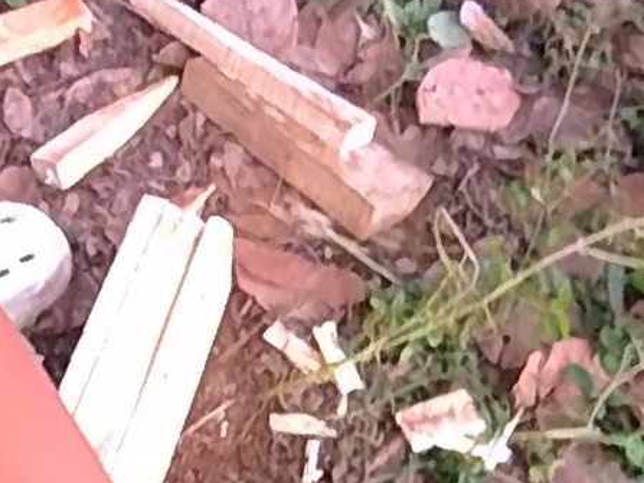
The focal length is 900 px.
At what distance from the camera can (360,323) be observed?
0.691 metres

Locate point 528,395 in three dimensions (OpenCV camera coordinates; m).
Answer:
(0.148, 0.111, 0.660)

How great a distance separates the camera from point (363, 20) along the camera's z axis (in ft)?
2.866

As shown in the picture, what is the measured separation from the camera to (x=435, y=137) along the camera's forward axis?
80.8 centimetres

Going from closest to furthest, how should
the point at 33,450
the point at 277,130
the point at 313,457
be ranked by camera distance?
the point at 33,450 → the point at 313,457 → the point at 277,130

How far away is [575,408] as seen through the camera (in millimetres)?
665

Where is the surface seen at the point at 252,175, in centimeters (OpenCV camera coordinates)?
(-6.0, -5.7, 78.1)

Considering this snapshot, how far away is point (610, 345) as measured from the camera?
0.669m

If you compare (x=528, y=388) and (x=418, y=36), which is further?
(x=418, y=36)

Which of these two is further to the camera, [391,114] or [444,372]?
[391,114]

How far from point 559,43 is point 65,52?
463 mm

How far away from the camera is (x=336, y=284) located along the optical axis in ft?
2.341

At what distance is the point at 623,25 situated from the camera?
898 mm

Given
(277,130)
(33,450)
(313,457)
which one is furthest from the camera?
(277,130)

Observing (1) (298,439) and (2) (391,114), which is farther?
(2) (391,114)

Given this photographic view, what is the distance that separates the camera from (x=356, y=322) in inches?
27.24

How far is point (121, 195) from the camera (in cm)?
76.0

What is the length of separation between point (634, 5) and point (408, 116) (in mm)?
274

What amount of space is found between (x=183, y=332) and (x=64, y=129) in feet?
0.904

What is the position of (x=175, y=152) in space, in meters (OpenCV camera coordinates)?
(-0.129, -0.078, 0.785)

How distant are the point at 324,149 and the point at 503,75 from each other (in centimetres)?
20.7

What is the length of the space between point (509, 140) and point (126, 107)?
34.2 centimetres

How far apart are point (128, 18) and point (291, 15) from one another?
6.12 inches
